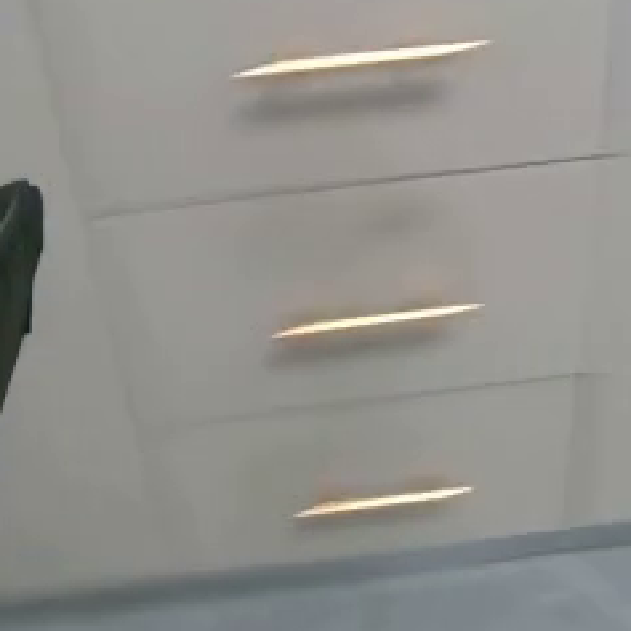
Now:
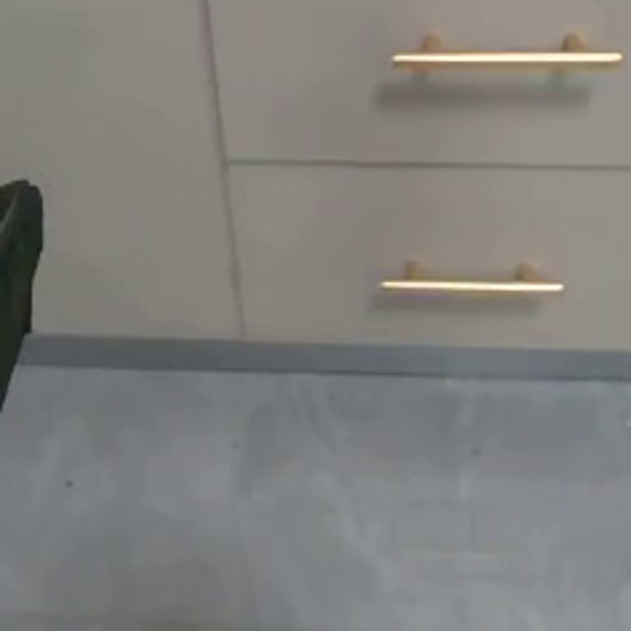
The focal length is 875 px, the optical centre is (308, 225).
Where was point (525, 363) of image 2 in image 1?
[444, 552]
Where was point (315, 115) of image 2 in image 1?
[224, 381]
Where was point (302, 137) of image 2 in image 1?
[215, 399]
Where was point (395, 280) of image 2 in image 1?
[312, 508]
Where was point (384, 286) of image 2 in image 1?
[303, 515]
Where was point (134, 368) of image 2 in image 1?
[86, 612]
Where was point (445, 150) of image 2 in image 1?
[337, 394]
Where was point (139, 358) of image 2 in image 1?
[90, 601]
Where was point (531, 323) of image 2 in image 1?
[437, 522]
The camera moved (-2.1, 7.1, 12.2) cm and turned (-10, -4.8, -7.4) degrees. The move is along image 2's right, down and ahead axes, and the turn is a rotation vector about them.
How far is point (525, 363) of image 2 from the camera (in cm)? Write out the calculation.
Same point in image 1: (444, 552)
Lens distortion: small
With the camera's turn undone = (444, 552) rotated by (10, 4.8, 7.4) degrees = (479, 409)
Disparity in x = 479 - 525 = -46 px
Pixels from centre = 479 - 308 = 171 px
Depth = (focal length * move right - pixels from centre * move ahead) / disparity = (875 * (-2.1) - 171 * 12.2) / (-46) = (-1837.5 - 2086.2) / (-46) = -3923.7 / (-46) = 85.3 cm
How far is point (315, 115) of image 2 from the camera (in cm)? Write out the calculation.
Same point in image 1: (224, 381)
Lens distortion: small
With the camera's turn undone = (224, 381) rotated by (10, 4.8, 7.4) degrees = (289, 219)
Disparity in y = 219 - 115 = 104 px
Pixels from centre = 219 - 225 = -6 px
Depth = (focal length * move down - pixels from centre * move ahead) / disparity = (875 * 7.1 - (-6) * 12.2) / 104 = (6212.5 - (-73.2)) / 104 = 6285.7 / 104 = 60.4 cm
